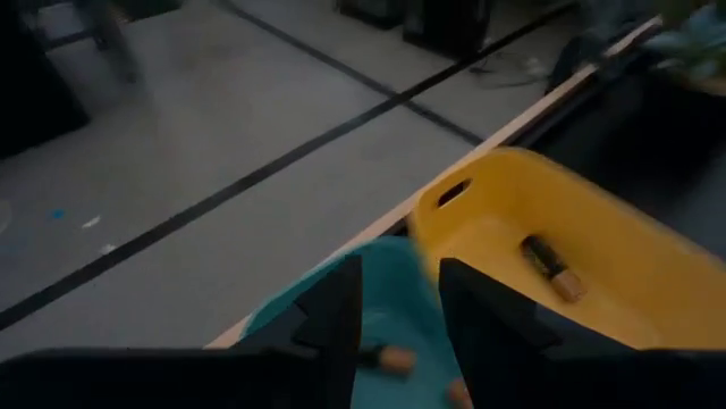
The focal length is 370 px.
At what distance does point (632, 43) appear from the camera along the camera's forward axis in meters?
0.416

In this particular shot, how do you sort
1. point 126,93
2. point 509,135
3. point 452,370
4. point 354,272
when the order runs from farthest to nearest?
1. point 126,93
2. point 509,135
3. point 452,370
4. point 354,272

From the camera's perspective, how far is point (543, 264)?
24.2 centimetres

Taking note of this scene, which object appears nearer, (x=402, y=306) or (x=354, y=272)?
(x=354, y=272)

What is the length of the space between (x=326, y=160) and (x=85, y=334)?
1.024 metres

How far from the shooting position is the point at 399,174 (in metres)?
1.537

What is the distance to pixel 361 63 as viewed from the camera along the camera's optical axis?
218.3cm

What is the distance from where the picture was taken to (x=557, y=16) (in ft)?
8.500

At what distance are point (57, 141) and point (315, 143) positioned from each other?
122.4 centimetres

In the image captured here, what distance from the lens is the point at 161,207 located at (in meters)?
1.430

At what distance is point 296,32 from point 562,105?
2.486 meters

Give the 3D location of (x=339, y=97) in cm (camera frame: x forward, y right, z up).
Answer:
(193.9, -13.6, 58.4)

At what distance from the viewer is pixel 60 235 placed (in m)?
1.338

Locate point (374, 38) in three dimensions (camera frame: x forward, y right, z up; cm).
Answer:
(240.9, 6.2, 111.6)

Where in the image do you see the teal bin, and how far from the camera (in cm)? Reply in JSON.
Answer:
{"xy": [391, 305], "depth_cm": 21.2}

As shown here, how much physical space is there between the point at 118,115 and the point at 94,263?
0.951m

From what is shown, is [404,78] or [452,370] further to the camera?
[404,78]

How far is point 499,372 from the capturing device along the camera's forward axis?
0.069 meters
